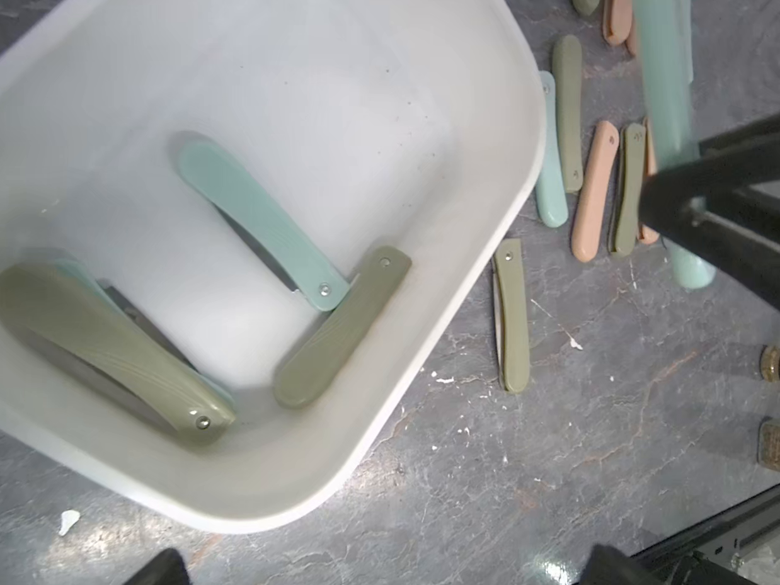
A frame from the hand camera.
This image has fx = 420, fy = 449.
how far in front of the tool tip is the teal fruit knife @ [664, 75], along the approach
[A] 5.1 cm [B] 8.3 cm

B

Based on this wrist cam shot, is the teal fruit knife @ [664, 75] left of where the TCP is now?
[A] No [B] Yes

A

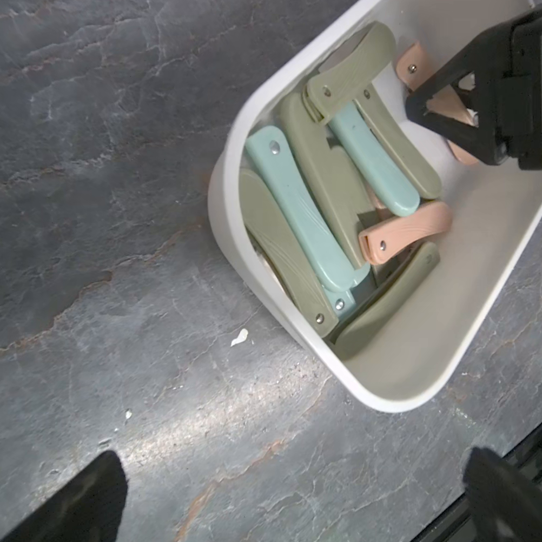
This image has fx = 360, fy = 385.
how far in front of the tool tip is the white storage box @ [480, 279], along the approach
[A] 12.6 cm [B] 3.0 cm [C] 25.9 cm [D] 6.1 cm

A

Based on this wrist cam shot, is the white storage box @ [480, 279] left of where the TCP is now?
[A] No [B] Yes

A

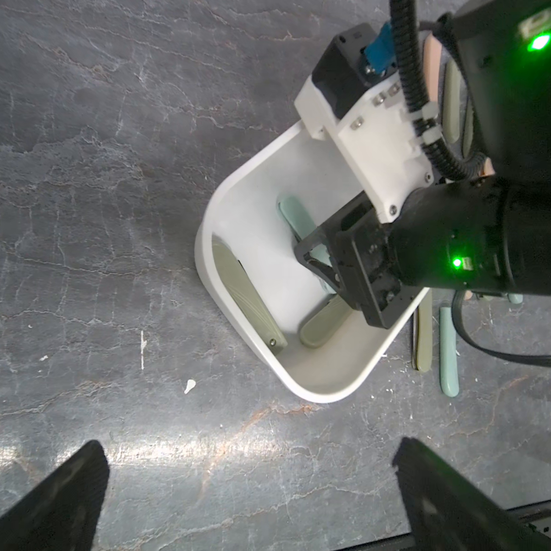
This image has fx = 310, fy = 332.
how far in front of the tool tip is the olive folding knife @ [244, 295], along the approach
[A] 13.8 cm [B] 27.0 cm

A

